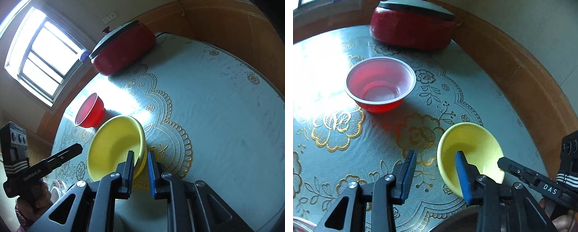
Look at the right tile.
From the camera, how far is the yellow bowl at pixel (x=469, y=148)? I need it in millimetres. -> Looks like 195 mm.
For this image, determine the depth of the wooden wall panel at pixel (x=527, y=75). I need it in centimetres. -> I'd say 81.9 cm.
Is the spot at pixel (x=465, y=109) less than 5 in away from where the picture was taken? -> no
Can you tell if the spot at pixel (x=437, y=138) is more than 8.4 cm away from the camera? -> yes
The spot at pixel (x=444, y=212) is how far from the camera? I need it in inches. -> Maybe 5.5 in.
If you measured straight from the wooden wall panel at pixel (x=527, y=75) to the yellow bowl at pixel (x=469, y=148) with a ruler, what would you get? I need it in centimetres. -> That's roughly 105.2 cm.
